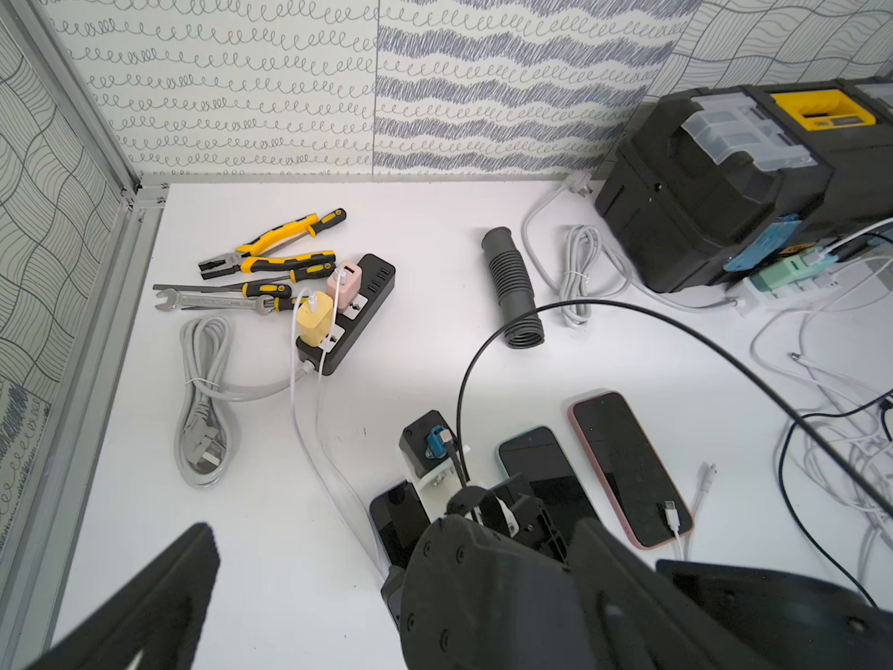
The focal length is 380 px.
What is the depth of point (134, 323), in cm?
46.3
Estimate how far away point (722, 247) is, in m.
0.446
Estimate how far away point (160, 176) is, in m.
0.612
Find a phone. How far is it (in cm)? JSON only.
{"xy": [632, 473], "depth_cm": 41.2}
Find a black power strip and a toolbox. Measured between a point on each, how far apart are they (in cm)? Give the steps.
Black power strip: pixel (377, 270), depth ≈ 49.2 cm
Toolbox: pixel (751, 172), depth ≈ 41.2 cm
Offset in the image plane ≈ 42.3 cm
Depth offset = 49.2 - 41.2 = 8.0 cm
Straight-line distance = √(offset in the image plane² + depth offset²) = √(42.3² + 8.0²) = 43.0 cm
